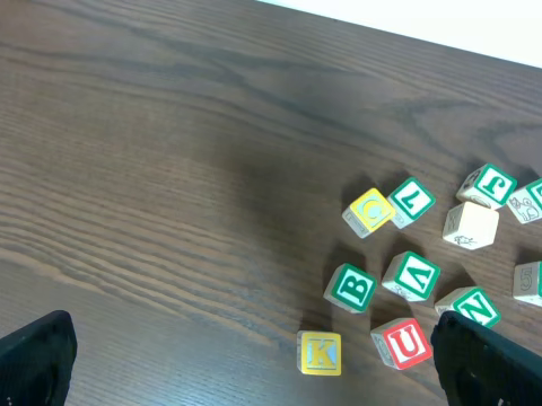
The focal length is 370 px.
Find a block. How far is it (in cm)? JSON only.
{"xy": [472, 220], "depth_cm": 30.8}
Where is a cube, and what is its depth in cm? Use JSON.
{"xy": [400, 342], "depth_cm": 28.0}
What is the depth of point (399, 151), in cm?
36.3
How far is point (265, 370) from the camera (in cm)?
30.3
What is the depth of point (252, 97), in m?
0.38
